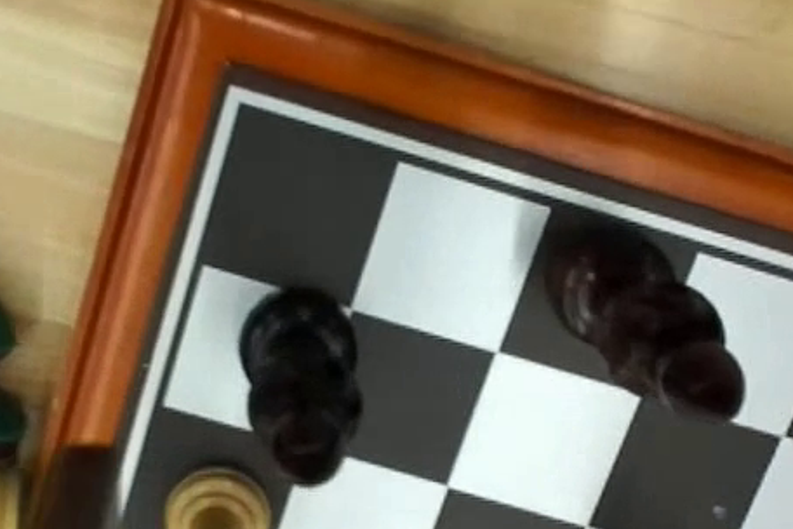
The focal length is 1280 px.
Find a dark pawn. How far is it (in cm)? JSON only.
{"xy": [296, 336], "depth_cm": 31.5}
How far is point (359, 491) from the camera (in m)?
0.341
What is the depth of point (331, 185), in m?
0.317
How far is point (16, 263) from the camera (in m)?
0.345
